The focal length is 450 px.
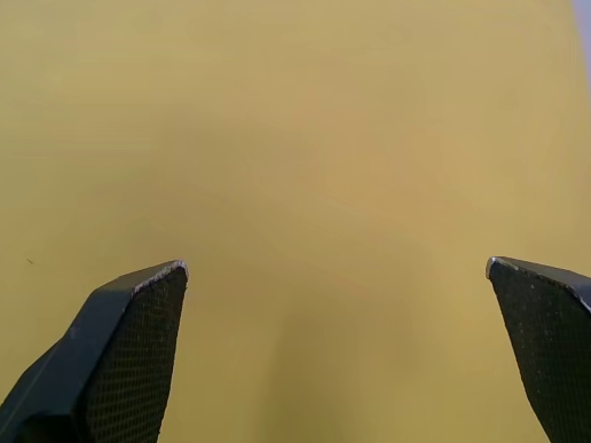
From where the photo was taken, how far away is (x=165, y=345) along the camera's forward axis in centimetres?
8.6

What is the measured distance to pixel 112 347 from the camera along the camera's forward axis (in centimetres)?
6.3

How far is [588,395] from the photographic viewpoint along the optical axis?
0.220ft

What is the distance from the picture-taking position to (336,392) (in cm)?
11.6

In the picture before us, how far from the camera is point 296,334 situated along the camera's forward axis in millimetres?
128

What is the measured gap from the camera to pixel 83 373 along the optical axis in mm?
59

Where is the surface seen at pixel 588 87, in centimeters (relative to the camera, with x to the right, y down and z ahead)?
(16.3, -7.5, 24.8)

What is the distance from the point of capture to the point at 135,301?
0.073 meters

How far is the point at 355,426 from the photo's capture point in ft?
0.358

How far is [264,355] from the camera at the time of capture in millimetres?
123

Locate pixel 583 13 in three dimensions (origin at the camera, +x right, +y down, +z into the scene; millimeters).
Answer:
(196, -142, 304)

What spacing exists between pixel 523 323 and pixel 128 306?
7.4cm

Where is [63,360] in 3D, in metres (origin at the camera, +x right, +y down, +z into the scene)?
(-0.032, 0.019, 0.061)
